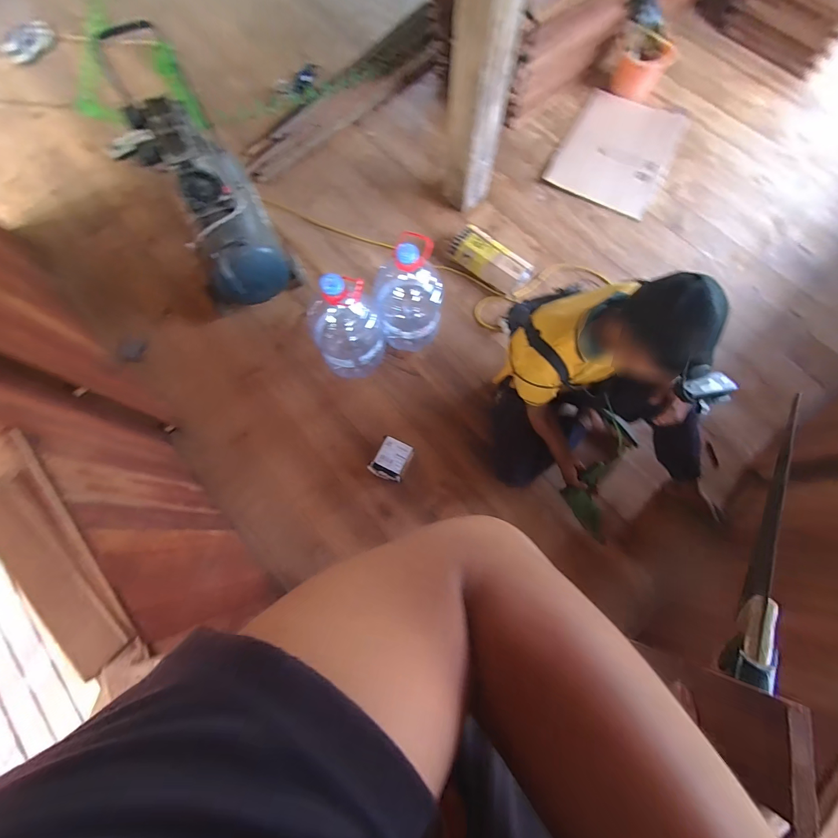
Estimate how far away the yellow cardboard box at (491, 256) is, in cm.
165.8
